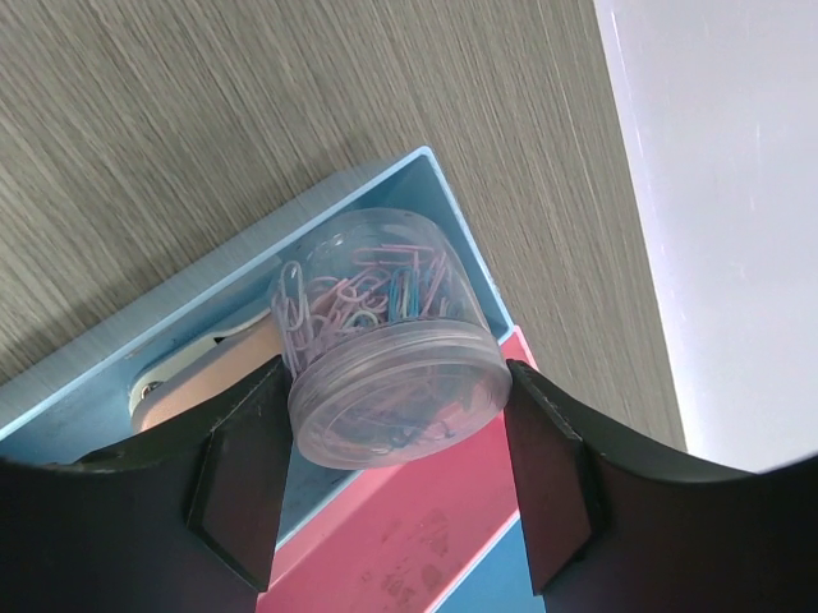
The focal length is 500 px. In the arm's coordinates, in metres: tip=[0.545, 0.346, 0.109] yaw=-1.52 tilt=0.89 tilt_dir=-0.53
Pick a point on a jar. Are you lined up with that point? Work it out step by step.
Jar: pixel (393, 358)
Where the gripper would land if lowered vertically: (401, 366)
Offset right in the image ≈ -0.020 m
Offset up in the image ≈ 0.012 m
Image right, in the arm's axes = (cos(yaw), sin(yaw)) = (cos(-1.52), sin(-1.52)) = (0.051, -0.999)
Image up, in the arm's axes = (-sin(yaw), cos(yaw)) = (0.999, 0.051)
Move = offset right · image right + offset up · image up = -0.020 · (0.051, -0.999) + 0.012 · (0.999, 0.051) = (0.011, 0.021) m
Goal = tip + move = (0.545, 0.346) + (0.011, 0.021) = (0.556, 0.367) m
Length of the move = √(0.011² + 0.021²) = 0.024 m
Lined up (within 0.02 m)? 0.024 ≥ 0.02, so no
